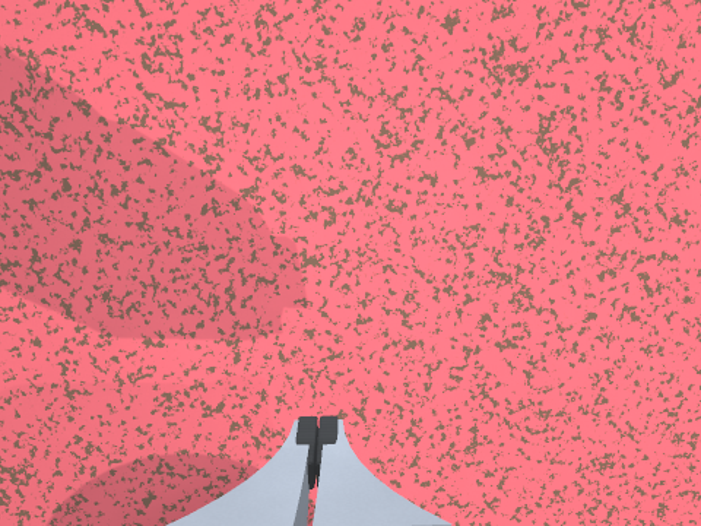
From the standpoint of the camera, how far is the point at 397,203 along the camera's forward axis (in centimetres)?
15.3

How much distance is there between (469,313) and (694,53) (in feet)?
0.426

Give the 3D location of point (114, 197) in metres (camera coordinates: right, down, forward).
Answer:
(-0.090, -0.025, 0.156)

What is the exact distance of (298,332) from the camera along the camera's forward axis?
16.3 cm

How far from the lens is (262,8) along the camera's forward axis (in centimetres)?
14.3

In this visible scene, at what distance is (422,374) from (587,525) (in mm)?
108

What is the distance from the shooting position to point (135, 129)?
151 millimetres

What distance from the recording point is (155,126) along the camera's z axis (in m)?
0.151

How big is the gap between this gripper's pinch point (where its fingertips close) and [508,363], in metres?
0.085

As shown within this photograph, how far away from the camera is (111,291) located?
0.162 m

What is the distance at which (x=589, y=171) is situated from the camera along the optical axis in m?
0.149

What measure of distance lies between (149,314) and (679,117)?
22.3 centimetres

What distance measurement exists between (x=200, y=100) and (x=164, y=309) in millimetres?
82

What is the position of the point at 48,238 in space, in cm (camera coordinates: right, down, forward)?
(-11.6, -0.9, 15.9)

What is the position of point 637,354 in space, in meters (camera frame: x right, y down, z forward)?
(0.123, 0.039, 0.160)

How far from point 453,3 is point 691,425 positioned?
0.203 m

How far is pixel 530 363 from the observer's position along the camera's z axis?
16.2cm

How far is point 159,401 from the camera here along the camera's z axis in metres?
0.169

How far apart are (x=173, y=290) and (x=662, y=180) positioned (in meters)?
0.199

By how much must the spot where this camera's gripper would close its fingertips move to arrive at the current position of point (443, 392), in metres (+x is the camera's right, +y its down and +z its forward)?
(0.050, 0.001, 0.035)
